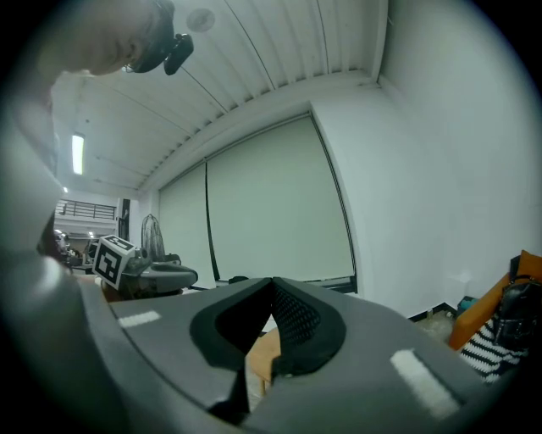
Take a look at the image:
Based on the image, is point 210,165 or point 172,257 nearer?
point 172,257

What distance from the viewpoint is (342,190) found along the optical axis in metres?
1.079

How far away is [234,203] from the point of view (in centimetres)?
156.7

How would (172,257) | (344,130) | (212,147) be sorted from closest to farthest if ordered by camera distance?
(172,257)
(344,130)
(212,147)

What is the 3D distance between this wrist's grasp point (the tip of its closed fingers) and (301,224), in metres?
1.189

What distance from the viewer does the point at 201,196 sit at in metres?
1.815

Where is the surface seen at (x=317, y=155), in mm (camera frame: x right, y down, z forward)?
(489, -642, 1253)

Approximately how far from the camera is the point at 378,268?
2.666ft

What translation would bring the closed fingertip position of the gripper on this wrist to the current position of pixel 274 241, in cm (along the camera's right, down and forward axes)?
(4.2, 22.0, 122.9)

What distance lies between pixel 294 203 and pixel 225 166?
1117 millimetres

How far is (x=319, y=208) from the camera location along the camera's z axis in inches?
47.37

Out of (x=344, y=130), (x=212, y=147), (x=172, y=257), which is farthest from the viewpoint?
(x=212, y=147)

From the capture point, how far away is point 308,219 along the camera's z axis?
4.041 ft

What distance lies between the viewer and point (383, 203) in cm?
84.2

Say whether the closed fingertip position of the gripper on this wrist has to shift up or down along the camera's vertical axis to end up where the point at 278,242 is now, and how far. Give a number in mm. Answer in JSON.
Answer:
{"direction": "down", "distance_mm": 235}

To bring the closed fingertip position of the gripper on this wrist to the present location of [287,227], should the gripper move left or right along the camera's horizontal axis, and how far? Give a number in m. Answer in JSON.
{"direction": "right", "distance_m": 0.172}

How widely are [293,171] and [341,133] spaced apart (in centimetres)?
61.8

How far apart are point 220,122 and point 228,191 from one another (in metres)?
1.005

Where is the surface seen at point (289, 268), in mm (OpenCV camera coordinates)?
(183, 547, 1260)

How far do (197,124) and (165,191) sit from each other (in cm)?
169.9

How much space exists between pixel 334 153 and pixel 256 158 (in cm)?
91.8

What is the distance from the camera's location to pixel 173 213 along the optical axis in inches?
82.51

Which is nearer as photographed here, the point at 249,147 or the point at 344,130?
the point at 344,130

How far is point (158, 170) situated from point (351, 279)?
3.661 m

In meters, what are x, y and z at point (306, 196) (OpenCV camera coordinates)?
(0.359, -0.194, 1.257)

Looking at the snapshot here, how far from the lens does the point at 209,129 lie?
1561mm

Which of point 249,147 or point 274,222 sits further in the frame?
point 249,147
